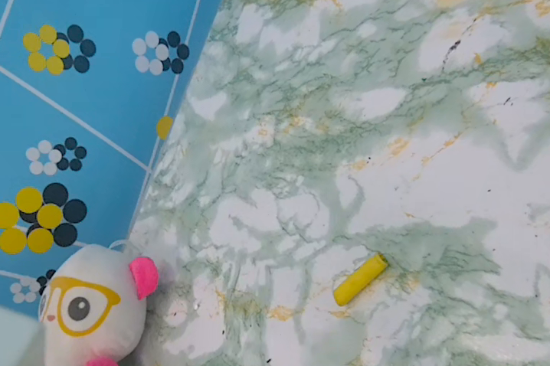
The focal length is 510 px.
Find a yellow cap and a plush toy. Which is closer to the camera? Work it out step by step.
Yellow cap: pixel (359, 277), depth ~ 33.5 cm
Plush toy: pixel (91, 325), depth ~ 45.2 cm
Depths: 33.5 < 45.2
Closer: yellow cap
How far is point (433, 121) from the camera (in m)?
0.34
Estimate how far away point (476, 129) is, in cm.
31.5
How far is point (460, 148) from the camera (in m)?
0.32
